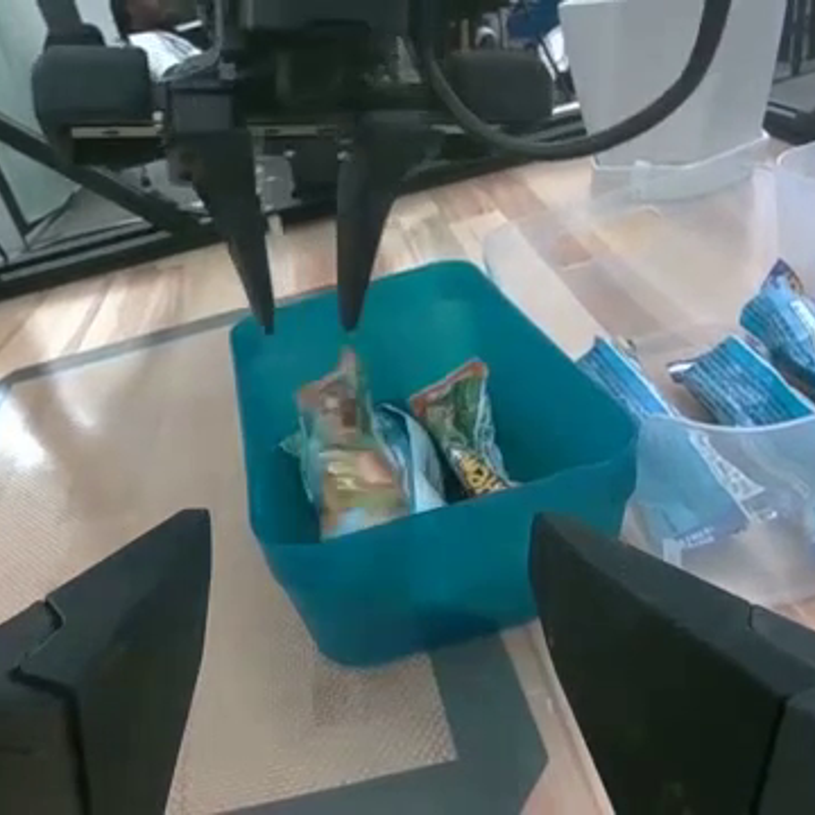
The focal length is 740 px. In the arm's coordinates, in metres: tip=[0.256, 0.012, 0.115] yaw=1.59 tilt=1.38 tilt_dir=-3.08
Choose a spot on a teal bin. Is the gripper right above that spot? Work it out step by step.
Teal bin: at (449, 569)
Where the gripper would land: below the picture
Offset right in the picture: about 0.016 m
Offset up in the picture: about 0.090 m
Picture right, in the arm's axes = (cos(yaw), sin(yaw)) = (cos(1.59), sin(1.59)) = (-0.019, 1.000)
Picture up, in the arm's axes = (-sin(yaw), cos(yaw)) = (-1.000, -0.019)
Move = offset right * picture right + offset up * picture up = 0.016 * (-0.019, 1.000) + 0.090 * (-1.000, -0.019) = (-0.090, 0.014) m
New position = tip + move = (0.256, 0.012) + (-0.090, 0.014) = (0.166, 0.026) m
Length of the move = sqrt((-0.090)^2 + 0.014^2) = 0.091 m
Lined up (within 0.02 m)? 0.091 >= 0.02, so no
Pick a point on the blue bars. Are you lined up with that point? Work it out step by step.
Blue bars: at (800, 340)
Where the gripper would land: below the picture
Offset right in the picture: about 0.180 m
Offset up in the picture: about 0.193 m
Picture right, in the arm's axes = (cos(yaw), sin(yaw)) = (cos(1.59), sin(1.59)) = (-0.019, 1.000)
Picture up, in the arm's axes = (-sin(yaw), cos(yaw)) = (-1.000, -0.019)
Move = offset right * picture right + offset up * picture up = 0.180 * (-0.019, 1.000) + 0.193 * (-1.000, -0.019) = (-0.196, 0.176) m
New position = tip + move = (0.256, 0.012) + (-0.196, 0.176) = (0.060, 0.188) m
Length of the move = sqrt((-0.196)^2 + 0.176^2) = 0.263 m
Lined up (within 0.02 m)? 0.263 >= 0.02, so no
